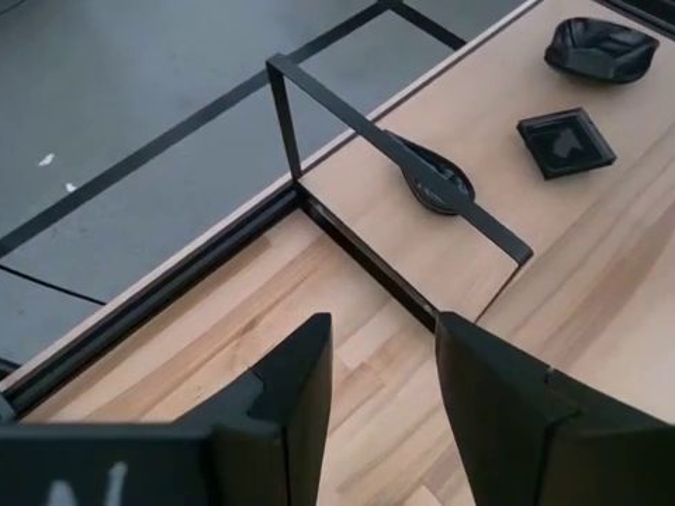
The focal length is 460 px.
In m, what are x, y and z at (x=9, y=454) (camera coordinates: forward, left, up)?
(0.035, 0.025, -0.016)

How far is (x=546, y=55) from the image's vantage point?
44.7 centimetres

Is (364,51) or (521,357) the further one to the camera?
(364,51)

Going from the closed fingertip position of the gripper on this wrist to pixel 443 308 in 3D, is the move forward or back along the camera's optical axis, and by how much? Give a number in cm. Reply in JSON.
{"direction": "forward", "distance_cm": 23.8}

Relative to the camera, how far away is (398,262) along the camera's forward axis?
0.368 meters

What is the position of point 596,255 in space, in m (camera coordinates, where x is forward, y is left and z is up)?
(0.408, -0.237, -0.002)

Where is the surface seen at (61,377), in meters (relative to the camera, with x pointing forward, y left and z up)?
(0.377, 0.228, -0.103)

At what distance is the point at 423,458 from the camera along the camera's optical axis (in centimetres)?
34.0

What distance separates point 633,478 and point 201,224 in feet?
4.797

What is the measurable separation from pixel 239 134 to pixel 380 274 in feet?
4.337

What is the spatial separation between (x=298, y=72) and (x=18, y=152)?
174.9cm

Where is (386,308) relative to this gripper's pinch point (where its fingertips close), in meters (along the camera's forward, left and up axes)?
(0.288, -0.031, -0.028)

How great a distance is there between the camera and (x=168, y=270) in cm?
40.5

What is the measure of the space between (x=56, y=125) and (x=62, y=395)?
1.625 metres

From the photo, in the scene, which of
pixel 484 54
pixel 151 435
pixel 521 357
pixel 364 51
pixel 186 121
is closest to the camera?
pixel 151 435

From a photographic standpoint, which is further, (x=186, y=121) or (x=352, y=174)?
(x=186, y=121)

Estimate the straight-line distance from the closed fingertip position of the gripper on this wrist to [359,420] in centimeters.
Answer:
27.0

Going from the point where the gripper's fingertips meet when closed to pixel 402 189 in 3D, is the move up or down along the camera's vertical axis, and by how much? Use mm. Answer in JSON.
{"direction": "up", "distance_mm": 76}

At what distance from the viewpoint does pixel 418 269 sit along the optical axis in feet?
1.195

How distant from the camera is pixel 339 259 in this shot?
0.423m

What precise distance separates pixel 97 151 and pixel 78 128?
0.489 feet

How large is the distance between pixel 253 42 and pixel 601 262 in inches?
69.05

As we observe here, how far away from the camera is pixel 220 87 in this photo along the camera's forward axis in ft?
5.627

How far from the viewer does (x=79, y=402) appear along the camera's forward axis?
1.231ft

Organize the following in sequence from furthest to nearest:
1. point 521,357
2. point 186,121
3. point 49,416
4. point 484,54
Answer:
1. point 186,121
2. point 484,54
3. point 49,416
4. point 521,357

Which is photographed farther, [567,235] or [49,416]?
[567,235]

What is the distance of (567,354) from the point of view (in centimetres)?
36.9
